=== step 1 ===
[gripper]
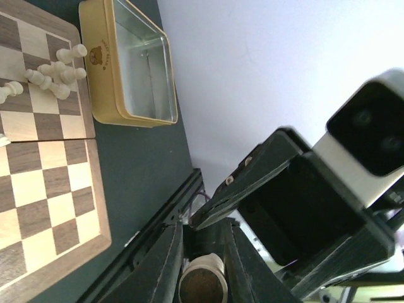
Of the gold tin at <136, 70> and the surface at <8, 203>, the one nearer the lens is the surface at <8, 203>.
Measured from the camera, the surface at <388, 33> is 22in away.
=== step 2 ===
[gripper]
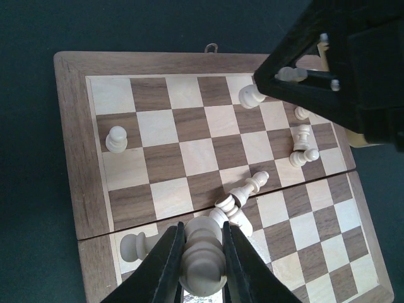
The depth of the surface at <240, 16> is 12in.
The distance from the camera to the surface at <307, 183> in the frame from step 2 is 10in.
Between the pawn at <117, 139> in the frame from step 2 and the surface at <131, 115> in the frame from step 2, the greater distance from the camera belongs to the surface at <131, 115> in the frame from step 2.
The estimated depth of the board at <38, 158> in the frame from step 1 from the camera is 10in.
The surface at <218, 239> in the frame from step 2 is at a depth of 3in.
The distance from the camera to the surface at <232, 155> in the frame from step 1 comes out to 29in.
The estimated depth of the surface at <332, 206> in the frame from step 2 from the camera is 10in.
